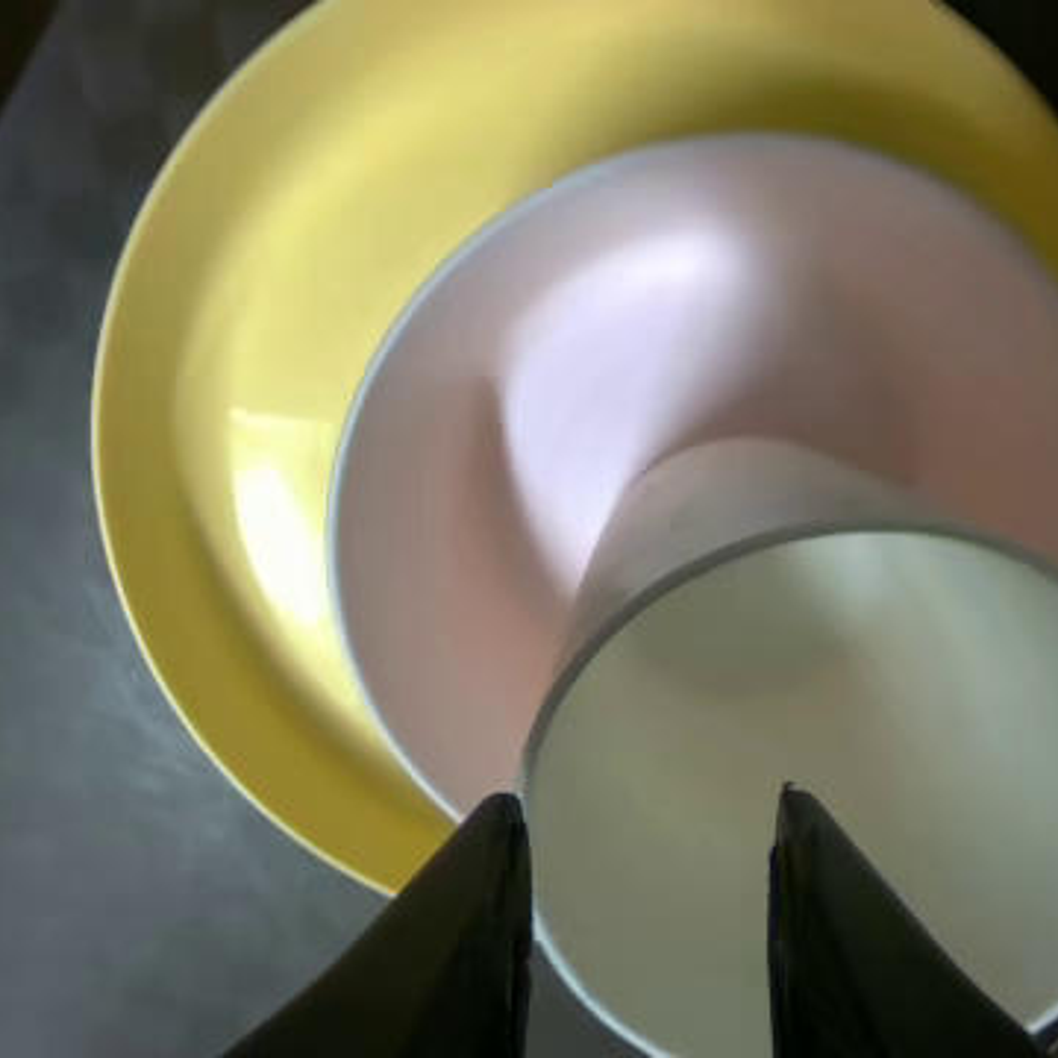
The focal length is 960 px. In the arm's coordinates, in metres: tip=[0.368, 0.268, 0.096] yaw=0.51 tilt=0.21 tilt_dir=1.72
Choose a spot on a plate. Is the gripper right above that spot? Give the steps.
Plate: at (415, 107)
Where the gripper would land: (602, 584)
Offset right in the picture ≈ -0.032 m
Offset up in the picture ≈ 0.087 m
Picture right, in the arm's axes = (cos(yaw), sin(yaw)) = (cos(0.51), sin(0.51)) = (0.873, 0.488)
Picture up, in the arm's axes = (-sin(yaw), cos(yaw)) = (-0.488, 0.873)
Move = offset right × picture right + offset up × picture up = -0.032 × (0.873, 0.488) + 0.087 × (-0.488, 0.873) = (-0.070, 0.060) m
New position = tip + move = (0.368, 0.268) + (-0.070, 0.060) = (0.298, 0.328) m
Distance to move = √((-0.070)² + 0.060²) = 0.092 m
Lined up (within 0.02 m)? 0.092 ≥ 0.02, so no
